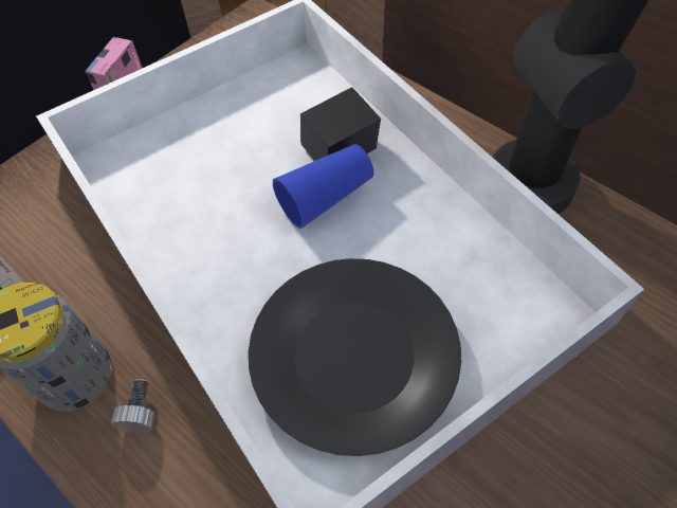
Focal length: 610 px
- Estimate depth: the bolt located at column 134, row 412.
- 23.1 inches
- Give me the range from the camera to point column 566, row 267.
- 26.4 inches
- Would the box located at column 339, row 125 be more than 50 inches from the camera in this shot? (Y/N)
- N
